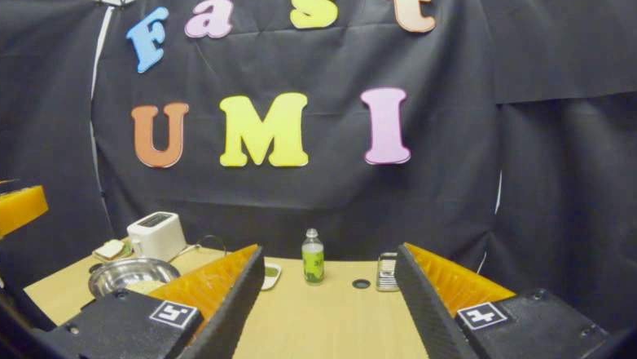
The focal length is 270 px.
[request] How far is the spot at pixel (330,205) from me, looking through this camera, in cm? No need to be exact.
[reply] About 96 centimeters from the camera.
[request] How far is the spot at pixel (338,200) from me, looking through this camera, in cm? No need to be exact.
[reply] About 95 centimeters from the camera.
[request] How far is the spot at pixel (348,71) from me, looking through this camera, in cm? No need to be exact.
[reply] About 86 centimeters from the camera.
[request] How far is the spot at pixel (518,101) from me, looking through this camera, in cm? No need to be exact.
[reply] About 65 centimeters from the camera.
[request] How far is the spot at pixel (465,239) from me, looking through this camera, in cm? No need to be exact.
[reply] About 89 centimeters from the camera.
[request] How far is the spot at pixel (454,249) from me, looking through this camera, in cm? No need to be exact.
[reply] About 91 centimeters from the camera.
